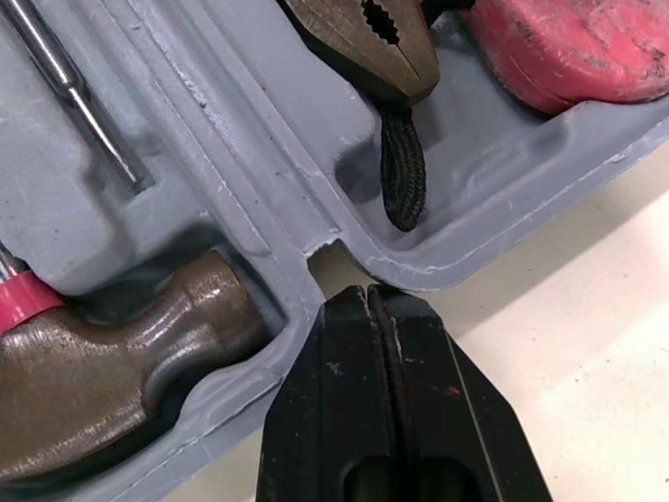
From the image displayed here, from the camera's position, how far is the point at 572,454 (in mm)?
115

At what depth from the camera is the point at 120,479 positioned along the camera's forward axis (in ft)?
0.281

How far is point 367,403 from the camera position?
0.063 metres

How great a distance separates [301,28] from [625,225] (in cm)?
8.6

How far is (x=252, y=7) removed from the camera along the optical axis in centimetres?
10.2

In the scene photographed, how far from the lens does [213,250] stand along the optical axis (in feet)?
0.311

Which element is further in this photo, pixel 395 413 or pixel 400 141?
pixel 400 141

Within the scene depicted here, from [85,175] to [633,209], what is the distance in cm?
11.9

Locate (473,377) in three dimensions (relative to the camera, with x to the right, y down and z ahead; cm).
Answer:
(1.8, 1.7, 6.8)

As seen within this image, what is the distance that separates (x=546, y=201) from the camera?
0.095m

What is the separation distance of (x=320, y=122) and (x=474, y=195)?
36 millimetres

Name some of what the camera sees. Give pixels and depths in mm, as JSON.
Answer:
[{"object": "pink tape measure", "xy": [571, 11], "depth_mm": 99}, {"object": "hammer", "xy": [101, 375], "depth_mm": 89}]

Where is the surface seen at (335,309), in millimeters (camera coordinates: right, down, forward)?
(0, 9, 83)

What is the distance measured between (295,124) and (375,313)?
0.134ft

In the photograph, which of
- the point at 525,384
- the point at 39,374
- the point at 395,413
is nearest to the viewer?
the point at 395,413

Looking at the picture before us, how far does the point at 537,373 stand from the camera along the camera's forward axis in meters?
0.117

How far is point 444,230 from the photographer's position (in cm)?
10.2

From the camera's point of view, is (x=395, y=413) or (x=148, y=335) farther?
(x=148, y=335)
